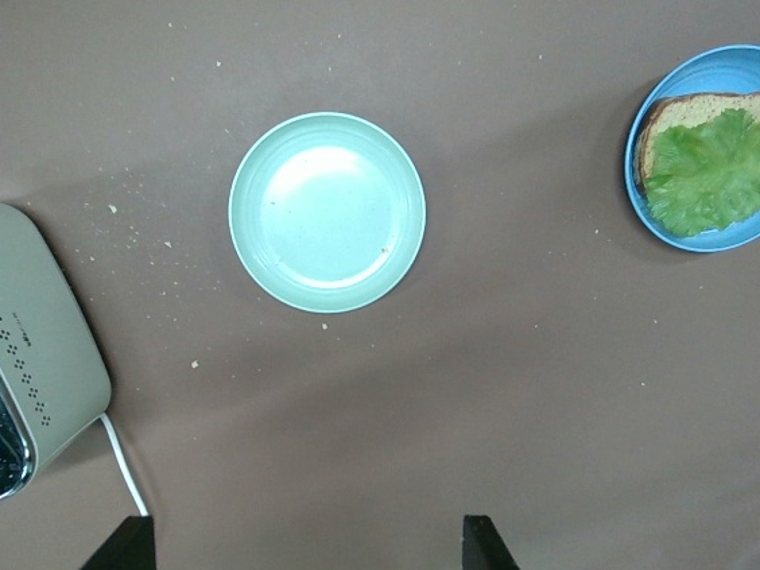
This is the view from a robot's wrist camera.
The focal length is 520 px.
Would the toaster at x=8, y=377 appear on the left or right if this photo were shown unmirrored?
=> left
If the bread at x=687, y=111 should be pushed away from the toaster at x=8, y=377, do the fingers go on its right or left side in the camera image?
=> left
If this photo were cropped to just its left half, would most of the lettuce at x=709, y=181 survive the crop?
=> no
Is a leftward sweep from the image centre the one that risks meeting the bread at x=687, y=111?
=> no
